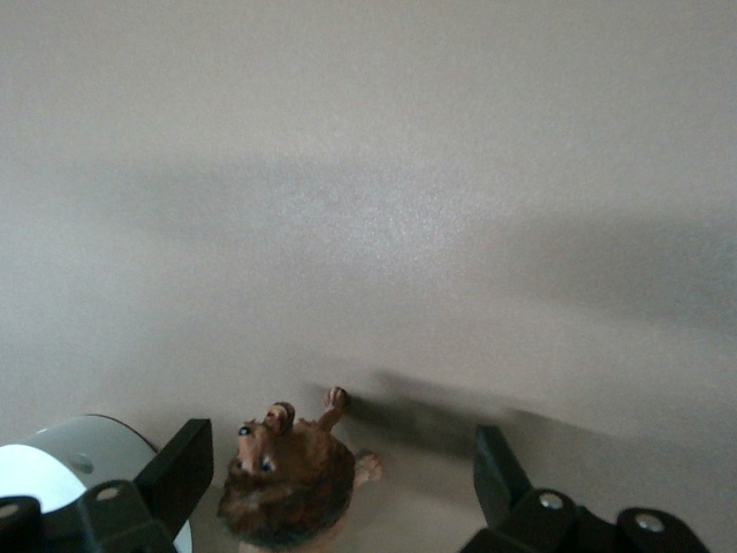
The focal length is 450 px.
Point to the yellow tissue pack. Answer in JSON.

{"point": null}

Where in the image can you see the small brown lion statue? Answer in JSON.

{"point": [294, 490]}

